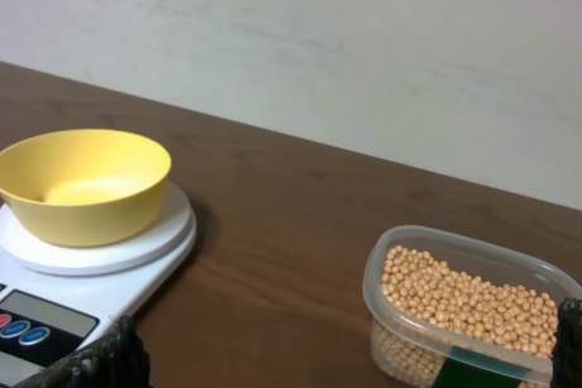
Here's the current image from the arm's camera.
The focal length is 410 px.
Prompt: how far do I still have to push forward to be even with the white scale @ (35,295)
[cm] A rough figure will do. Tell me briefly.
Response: Something like 15 cm.

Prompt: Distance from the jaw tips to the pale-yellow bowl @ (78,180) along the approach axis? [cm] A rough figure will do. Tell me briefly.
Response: 25 cm.

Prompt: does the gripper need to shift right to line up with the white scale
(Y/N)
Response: N.

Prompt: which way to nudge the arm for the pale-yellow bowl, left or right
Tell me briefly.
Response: Left, I think.

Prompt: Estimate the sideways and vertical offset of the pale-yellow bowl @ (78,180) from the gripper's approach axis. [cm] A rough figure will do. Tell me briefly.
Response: You'd move 22 cm left and 5 cm down.

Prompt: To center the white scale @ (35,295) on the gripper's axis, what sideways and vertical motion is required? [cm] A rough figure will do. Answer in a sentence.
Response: It's 20 cm left and 9 cm down in the gripper's frame.

